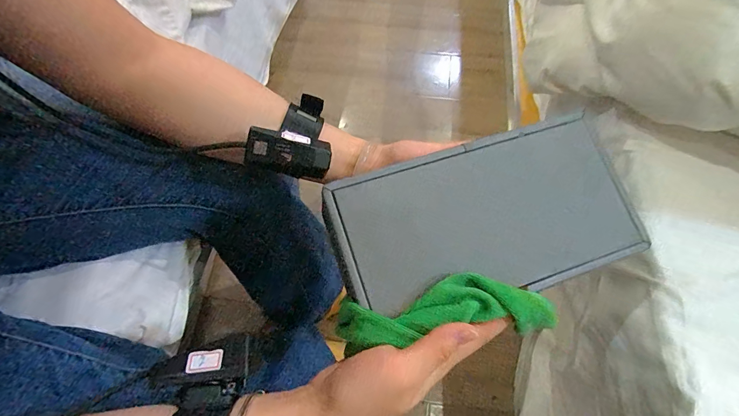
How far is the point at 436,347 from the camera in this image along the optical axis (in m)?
0.229

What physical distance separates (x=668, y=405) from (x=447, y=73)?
2.880 feet

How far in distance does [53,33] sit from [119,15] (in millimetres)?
47

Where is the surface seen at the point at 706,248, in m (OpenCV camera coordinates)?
(0.330, 0.040, 0.367)

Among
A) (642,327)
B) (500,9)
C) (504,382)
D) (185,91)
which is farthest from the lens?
(500,9)

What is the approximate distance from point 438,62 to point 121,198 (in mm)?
885

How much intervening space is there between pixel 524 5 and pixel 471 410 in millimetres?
827

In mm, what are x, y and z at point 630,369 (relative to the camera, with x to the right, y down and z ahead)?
(266, 165, 383)

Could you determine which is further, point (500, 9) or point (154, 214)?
point (500, 9)

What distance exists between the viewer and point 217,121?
0.342 meters

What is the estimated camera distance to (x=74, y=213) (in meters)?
0.349

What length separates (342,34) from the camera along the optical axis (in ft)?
3.475

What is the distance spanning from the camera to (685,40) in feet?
1.043

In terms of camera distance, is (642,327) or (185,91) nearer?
(185,91)

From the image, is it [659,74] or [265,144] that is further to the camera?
[659,74]

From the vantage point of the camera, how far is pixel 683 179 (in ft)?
1.315

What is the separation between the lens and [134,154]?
1.139 feet

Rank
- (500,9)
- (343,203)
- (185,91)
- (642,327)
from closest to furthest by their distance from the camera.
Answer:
(343,203) → (185,91) → (642,327) → (500,9)

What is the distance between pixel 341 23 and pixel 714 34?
940 millimetres

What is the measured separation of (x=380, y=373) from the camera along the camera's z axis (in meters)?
0.225

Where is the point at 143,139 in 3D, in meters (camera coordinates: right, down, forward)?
(-0.206, -0.062, 0.342)

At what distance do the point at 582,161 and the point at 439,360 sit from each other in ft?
0.684

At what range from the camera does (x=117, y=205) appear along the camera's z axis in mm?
358
